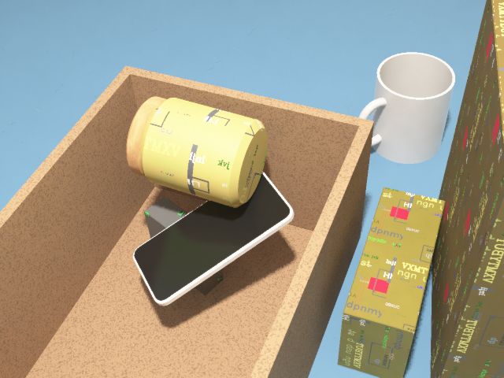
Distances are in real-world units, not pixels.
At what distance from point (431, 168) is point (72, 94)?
49.5 cm

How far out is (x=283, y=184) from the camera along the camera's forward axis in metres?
0.698

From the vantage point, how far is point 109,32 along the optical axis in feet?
3.357

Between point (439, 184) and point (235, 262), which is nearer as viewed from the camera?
point (235, 262)

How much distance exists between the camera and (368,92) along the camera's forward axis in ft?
2.946

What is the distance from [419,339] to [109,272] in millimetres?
327

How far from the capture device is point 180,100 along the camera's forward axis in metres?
0.609

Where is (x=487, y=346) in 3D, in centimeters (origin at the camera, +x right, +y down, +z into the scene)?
(17.8, 11.9, 50.2)

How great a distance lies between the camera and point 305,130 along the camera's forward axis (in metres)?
0.630

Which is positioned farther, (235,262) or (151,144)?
(235,262)

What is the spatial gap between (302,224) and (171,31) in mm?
439

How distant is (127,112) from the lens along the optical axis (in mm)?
684

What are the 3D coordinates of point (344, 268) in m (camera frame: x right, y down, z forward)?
(0.094, 0.081, 0.669)

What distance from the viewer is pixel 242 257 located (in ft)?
2.341

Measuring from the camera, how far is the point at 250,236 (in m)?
0.606

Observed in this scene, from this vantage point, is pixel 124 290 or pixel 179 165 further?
pixel 124 290

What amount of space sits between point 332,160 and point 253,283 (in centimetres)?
15.4
